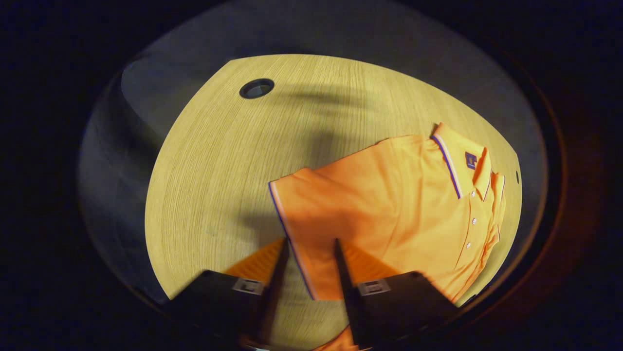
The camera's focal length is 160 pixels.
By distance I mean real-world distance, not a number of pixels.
Query: Kindly provide the distance between the spot at (200, 110) and the spot at (303, 141). Round it.
Result: Roughly 20 cm.
Query: Which is farther from the spot the photo was taken from, the spot at (200, 110) or the spot at (409, 197)?
Result: The spot at (200, 110), I'd say.
Query: How much distance separates the camera from the spot at (303, 141)? Round it.
Result: Depth: 17 cm.
Query: Say how far the spot at (259, 230) is from the spot at (357, 66). Round it.
Result: About 34 cm.
Query: farther from camera: the spot at (329, 72) or the spot at (259, 230)?
Result: I think the spot at (329, 72).
Query: From the camera, how far is the spot at (357, 66)? Round it.
Result: Around 21 cm.
Query: How far apart, point to point, are the spot at (409, 197) and the spot at (310, 271)? Round it.
Result: About 14 cm, straight-line.
